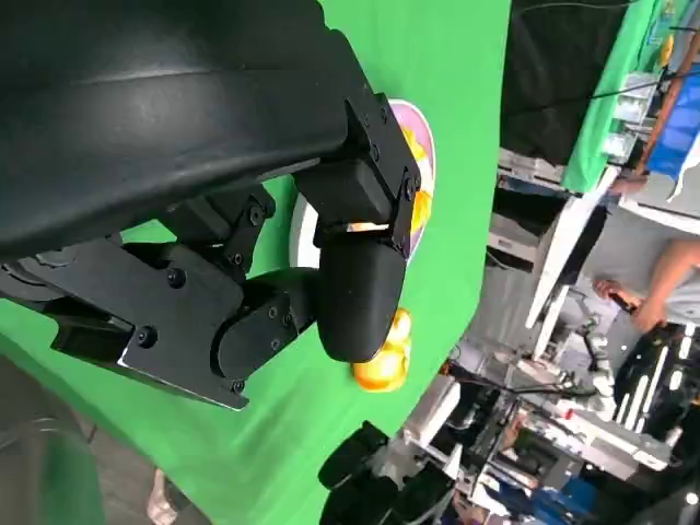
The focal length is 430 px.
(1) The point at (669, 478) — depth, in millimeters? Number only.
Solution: 3333
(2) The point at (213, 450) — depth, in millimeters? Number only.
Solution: 335
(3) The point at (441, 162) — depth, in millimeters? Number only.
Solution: 498
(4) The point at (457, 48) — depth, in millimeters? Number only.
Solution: 430
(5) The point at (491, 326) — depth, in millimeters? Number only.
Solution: 4025
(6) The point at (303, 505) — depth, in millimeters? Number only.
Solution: 531
